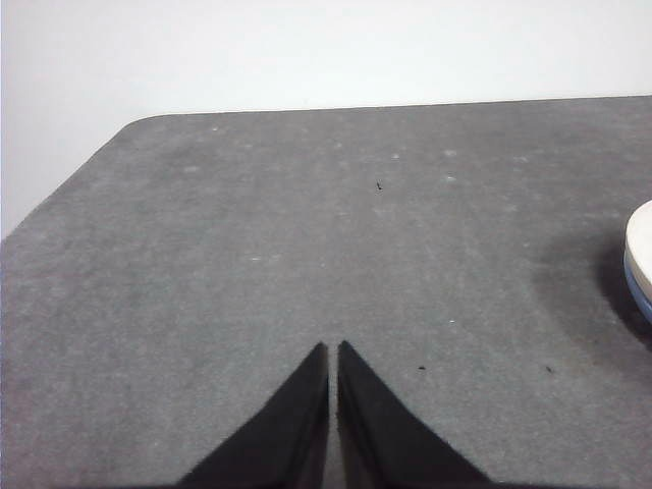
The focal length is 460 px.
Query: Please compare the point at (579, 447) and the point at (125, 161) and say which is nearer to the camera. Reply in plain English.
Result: The point at (579, 447), I think.
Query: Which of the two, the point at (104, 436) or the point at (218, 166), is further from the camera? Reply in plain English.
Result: the point at (218, 166)
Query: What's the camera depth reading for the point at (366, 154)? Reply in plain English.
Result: 55.3 cm.
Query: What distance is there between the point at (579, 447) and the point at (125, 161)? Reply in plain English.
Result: approx 53.6 cm
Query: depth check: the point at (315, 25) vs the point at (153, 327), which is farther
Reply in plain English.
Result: The point at (315, 25), it's more distant.
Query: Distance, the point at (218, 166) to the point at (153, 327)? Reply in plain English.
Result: My estimate is 27.1 cm.
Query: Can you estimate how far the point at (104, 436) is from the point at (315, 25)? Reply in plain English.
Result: Close to 57.9 cm.
